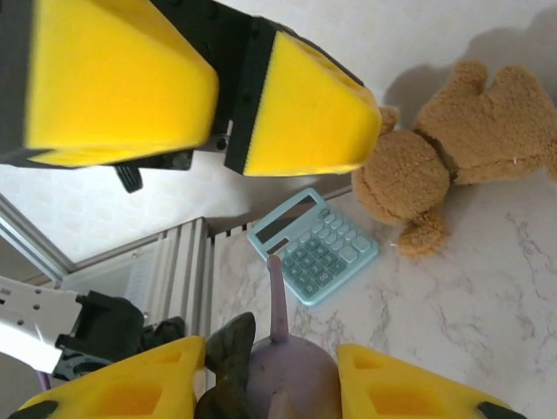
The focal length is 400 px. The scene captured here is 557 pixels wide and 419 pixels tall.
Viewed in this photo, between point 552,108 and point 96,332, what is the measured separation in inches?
20.81

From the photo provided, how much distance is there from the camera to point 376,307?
43.7 centimetres

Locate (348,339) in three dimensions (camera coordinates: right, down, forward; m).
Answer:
(0.075, 0.138, 0.422)

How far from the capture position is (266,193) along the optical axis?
0.685 metres

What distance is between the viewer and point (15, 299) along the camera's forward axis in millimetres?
342

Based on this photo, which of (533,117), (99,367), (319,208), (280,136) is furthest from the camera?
(319,208)

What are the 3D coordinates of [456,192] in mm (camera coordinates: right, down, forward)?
(230, -22, 517)

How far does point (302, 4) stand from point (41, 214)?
54.7 centimetres

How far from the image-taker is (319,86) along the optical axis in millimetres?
135

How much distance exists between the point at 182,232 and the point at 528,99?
536 mm

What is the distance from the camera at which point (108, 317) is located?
0.384 metres

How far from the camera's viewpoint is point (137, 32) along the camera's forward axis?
0.073 meters

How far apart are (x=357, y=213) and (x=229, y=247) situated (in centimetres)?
20.3

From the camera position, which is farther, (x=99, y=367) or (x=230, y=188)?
(x=230, y=188)

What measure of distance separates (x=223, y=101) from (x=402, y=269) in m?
0.357

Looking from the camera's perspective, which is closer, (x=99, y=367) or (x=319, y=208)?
(x=99, y=367)

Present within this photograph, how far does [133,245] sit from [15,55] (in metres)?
0.679

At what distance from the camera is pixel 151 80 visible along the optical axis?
7.6 cm

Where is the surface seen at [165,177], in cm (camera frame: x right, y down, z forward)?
(-18.8, -5.3, 64.9)

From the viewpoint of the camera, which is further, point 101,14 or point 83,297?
point 83,297

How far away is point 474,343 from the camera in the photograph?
1.218ft

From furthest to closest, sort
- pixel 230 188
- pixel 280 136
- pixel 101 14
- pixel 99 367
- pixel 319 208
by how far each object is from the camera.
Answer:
pixel 230 188 → pixel 319 208 → pixel 99 367 → pixel 280 136 → pixel 101 14

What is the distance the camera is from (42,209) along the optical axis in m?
0.668
